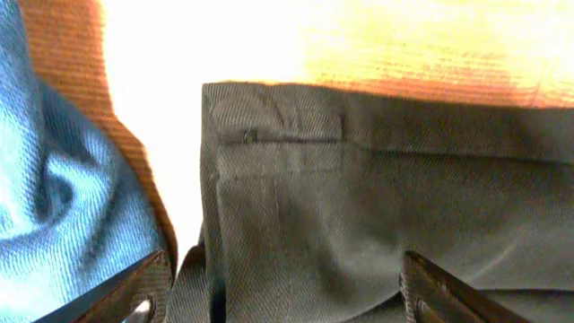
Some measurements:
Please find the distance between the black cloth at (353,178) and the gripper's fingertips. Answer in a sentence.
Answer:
That's about 37 mm.
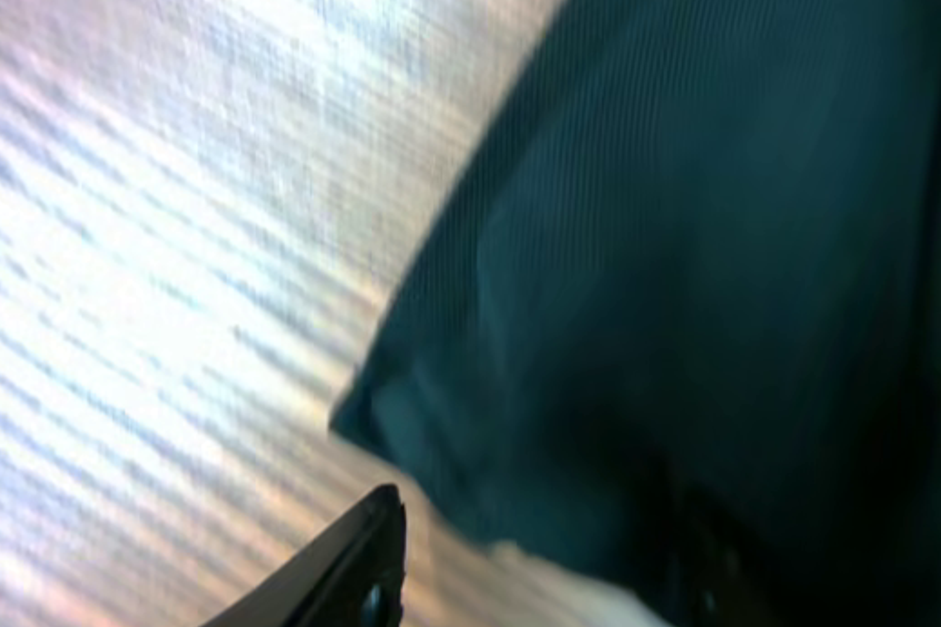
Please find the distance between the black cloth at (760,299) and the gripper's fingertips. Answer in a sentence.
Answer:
That's about 52 mm.
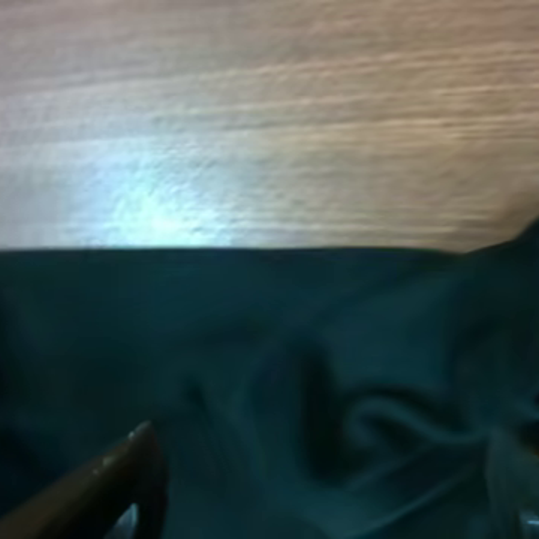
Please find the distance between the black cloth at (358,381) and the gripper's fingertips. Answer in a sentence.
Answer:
That's about 107 mm.
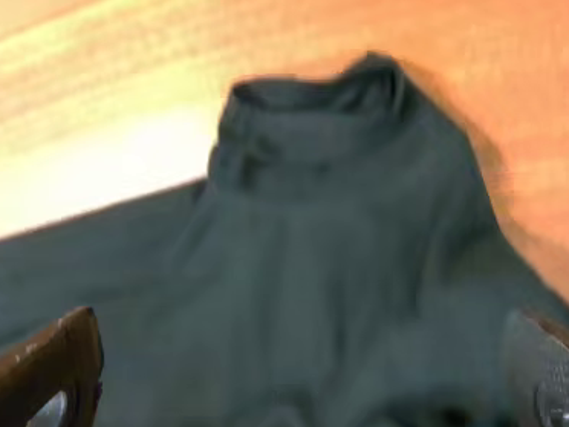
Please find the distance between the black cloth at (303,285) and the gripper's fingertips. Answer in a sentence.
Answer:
That's about 235 mm.
